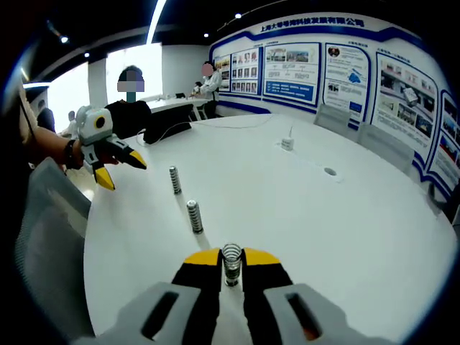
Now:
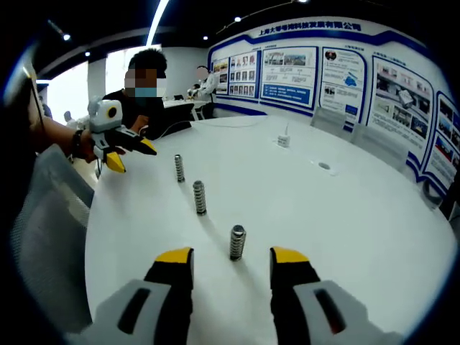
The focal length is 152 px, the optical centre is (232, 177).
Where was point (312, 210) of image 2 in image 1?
[316, 226]
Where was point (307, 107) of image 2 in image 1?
[310, 104]
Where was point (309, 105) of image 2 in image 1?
[312, 102]
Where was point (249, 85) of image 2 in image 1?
[251, 82]
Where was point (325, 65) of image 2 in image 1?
[328, 62]
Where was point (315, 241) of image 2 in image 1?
[317, 261]
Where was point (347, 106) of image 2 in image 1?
[351, 103]
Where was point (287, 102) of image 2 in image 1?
[290, 99]
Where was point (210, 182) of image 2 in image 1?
[209, 194]
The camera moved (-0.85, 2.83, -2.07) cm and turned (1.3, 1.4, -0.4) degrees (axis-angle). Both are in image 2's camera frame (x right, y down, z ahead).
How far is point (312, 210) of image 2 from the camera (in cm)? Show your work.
Match in image 1: (316, 226)
Lens distortion: too large to triangulate
Depth ≈ 24.3 cm
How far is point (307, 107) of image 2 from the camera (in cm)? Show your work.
Match in image 1: (310, 104)
Lens distortion: too large to triangulate
Depth ≈ 191.3 cm
